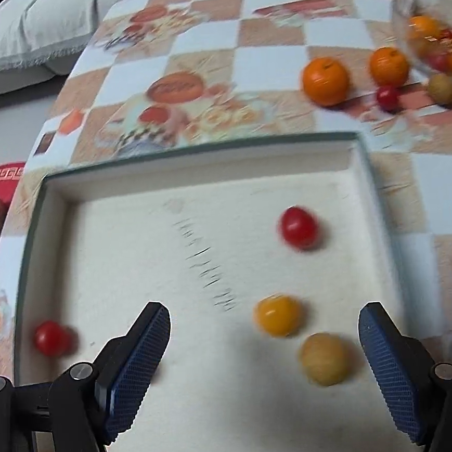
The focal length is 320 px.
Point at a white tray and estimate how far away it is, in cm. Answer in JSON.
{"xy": [233, 450], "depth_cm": 13.6}
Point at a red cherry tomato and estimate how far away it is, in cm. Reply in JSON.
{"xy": [299, 227], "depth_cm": 16.9}
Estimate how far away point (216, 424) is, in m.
0.142
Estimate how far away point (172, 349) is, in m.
0.161
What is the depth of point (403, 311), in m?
0.136
